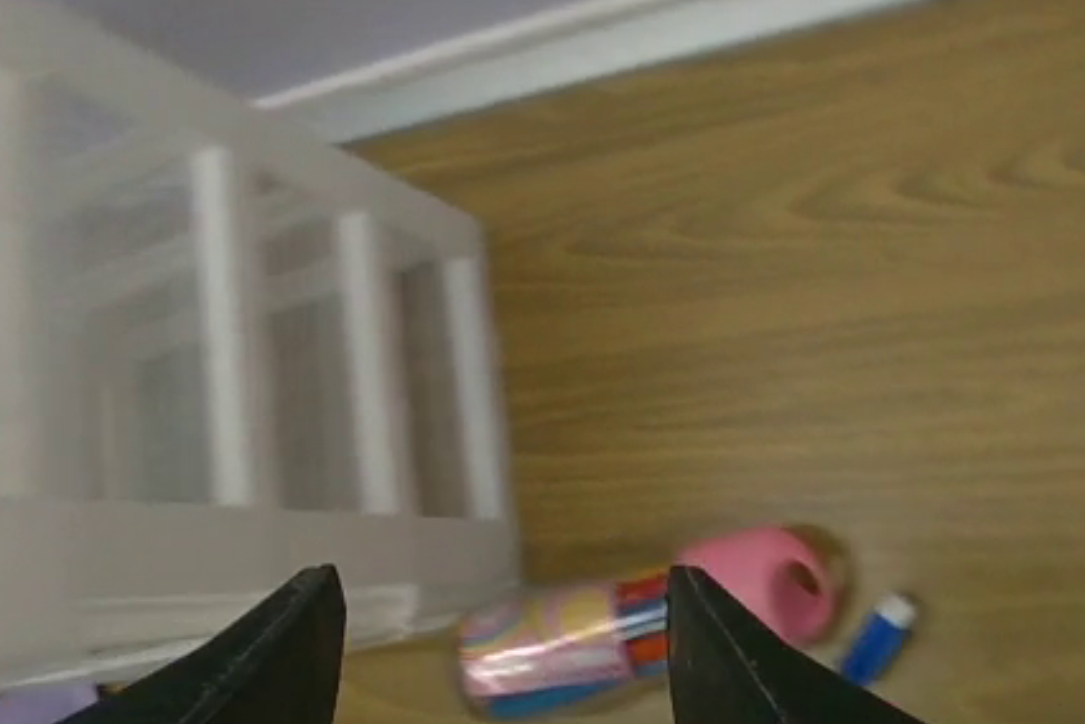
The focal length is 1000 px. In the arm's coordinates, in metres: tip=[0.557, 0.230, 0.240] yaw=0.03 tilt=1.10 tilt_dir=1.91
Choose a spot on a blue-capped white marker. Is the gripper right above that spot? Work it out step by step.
Blue-capped white marker: at (882, 636)
Where the gripper would land: (860, 598)
Offset right in the picture ≈ 0.009 m
Offset up in the picture ≈ -0.012 m
Picture right, in the arm's axes = (cos(yaw), sin(yaw)) = (cos(0.03), sin(0.03)) = (1.000, 0.030)
Picture up, in the arm's axes = (-sin(yaw), cos(yaw)) = (-0.030, 1.000)
Move = offset right × picture right + offset up × picture up = 0.009 × (1.000, 0.030) + (-0.012) × (-0.030, 1.000) = (0.009, -0.012) m
Target = tip + move = (0.557, 0.230) + (0.009, -0.012) = (0.566, 0.218) m
Length of the move = √(0.009² + (-0.012)²) = 0.015 m
Lined up (within 0.02 m)? 0.015 < 0.02, so yes
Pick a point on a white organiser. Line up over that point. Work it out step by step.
White organiser: at (90, 353)
Where the gripper would land: (860, 598)
Offset right in the picture ≈ -0.149 m
Offset up in the picture ≈ 0.064 m
Picture right, in the arm's axes = (cos(yaw), sin(yaw)) = (cos(0.03), sin(0.03)) = (1.000, 0.030)
Picture up, in the arm's axes = (-sin(yaw), cos(yaw)) = (-0.030, 1.000)
Move = offset right × picture right + offset up × picture up = -0.149 × (1.000, 0.030) + 0.064 × (-0.030, 1.000) = (-0.151, 0.060) m
Target = tip + move = (0.557, 0.230) + (-0.151, 0.060) = (0.406, 0.290) m
Length of the move = √((-0.151)² + 0.060²) = 0.162 m
Already lined up (within 0.02 m)? 0.162 ≥ 0.02, so no
